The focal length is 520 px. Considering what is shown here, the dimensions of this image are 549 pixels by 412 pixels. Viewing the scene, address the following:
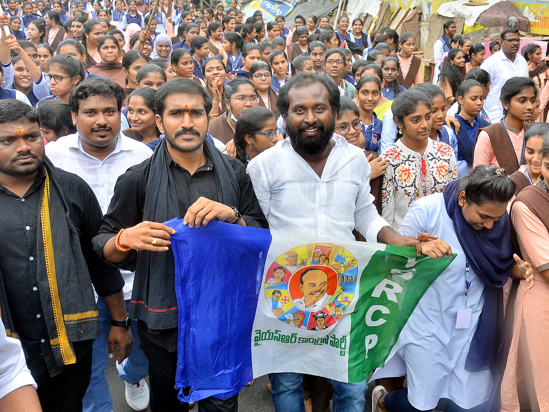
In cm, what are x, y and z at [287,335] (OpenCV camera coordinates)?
(7, 70, 281)

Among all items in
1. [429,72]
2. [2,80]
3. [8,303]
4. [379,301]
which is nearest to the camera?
[8,303]

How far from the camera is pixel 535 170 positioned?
143 inches

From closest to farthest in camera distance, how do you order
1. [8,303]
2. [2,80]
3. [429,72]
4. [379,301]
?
[8,303], [379,301], [2,80], [429,72]

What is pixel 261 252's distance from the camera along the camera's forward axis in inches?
104

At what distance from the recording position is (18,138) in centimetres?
245

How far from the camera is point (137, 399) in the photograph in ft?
11.5

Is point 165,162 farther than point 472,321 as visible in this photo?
No

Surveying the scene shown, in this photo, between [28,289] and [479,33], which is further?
[479,33]

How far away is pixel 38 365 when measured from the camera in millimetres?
2402

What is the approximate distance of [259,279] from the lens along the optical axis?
2.69 meters

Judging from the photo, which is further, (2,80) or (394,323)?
(2,80)

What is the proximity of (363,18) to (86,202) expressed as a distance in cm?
1558

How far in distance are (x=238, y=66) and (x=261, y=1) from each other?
12.9 metres

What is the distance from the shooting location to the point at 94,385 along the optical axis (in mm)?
2998

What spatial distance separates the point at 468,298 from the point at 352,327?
0.72 metres

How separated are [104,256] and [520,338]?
2.33m

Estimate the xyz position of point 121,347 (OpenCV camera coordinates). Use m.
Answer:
(-0.84, 0.78, 2.88)

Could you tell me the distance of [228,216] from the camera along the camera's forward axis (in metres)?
2.43

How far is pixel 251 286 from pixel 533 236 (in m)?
1.55

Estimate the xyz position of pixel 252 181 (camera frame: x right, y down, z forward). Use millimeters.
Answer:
(-121, -134, 2900)

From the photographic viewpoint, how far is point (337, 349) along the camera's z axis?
2836 mm

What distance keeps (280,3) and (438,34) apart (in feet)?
30.6
